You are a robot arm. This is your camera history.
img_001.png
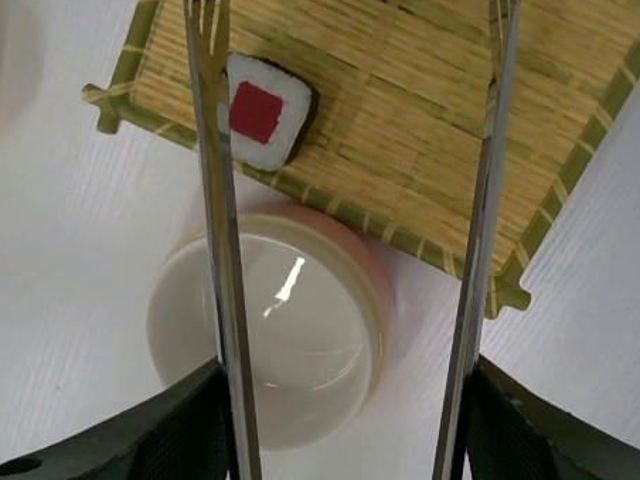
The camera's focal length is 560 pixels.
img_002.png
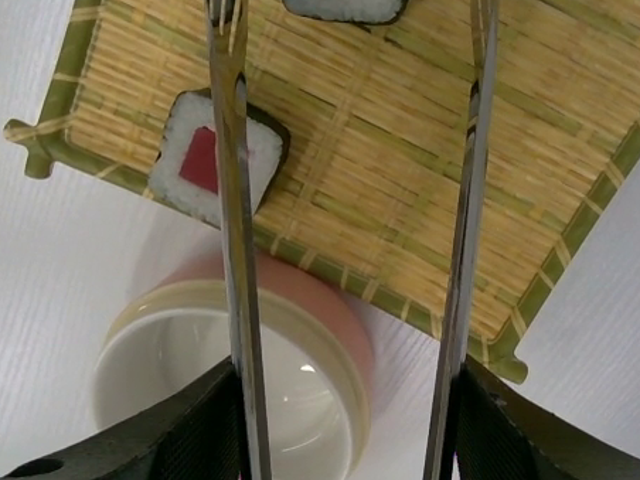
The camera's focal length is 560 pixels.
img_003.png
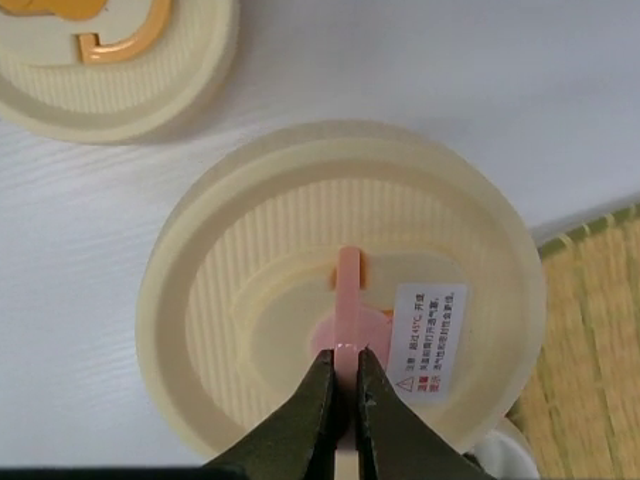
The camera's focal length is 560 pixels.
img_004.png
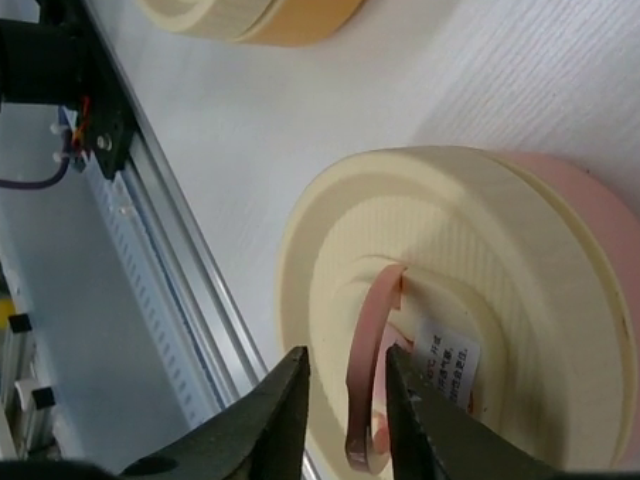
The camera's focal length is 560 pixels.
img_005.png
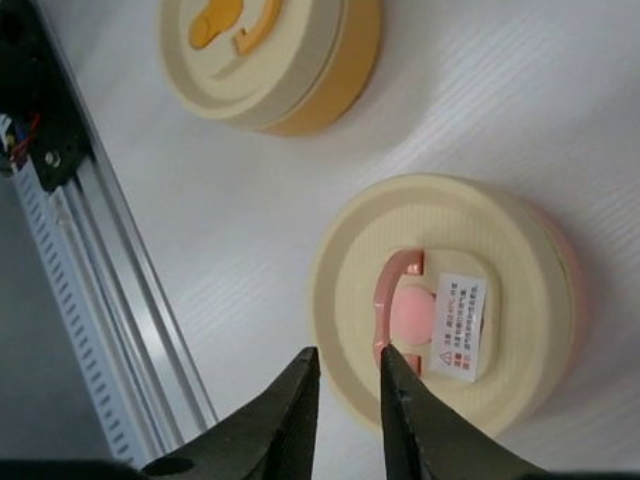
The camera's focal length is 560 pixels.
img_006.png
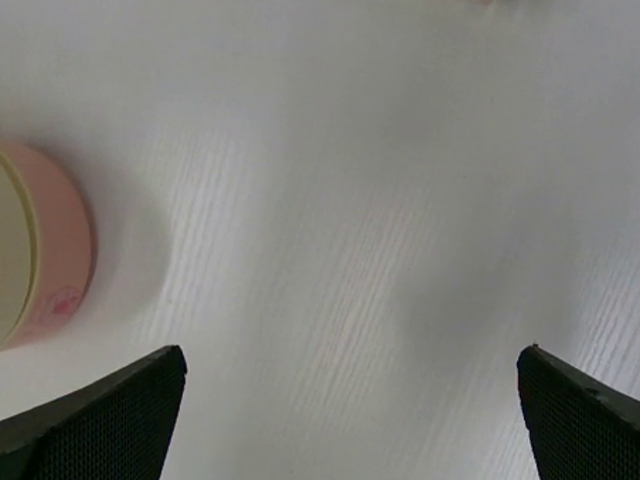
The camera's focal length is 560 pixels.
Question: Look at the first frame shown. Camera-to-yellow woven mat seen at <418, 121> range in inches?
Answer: about 9.9 inches

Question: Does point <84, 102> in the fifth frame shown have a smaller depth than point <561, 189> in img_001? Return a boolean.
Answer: false

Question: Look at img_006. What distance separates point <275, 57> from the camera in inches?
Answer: about 10.7 inches

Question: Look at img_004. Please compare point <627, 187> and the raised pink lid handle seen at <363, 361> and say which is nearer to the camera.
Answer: the raised pink lid handle seen at <363, 361>

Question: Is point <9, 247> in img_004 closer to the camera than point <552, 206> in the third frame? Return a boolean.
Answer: false

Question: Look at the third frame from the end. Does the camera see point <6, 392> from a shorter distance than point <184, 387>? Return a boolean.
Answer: false

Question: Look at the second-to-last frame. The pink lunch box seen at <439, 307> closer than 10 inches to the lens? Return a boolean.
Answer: true

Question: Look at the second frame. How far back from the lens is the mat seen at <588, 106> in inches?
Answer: about 7.8 inches

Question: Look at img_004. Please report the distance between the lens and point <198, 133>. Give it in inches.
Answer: about 14.2 inches

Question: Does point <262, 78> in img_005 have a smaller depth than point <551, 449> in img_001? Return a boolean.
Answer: false

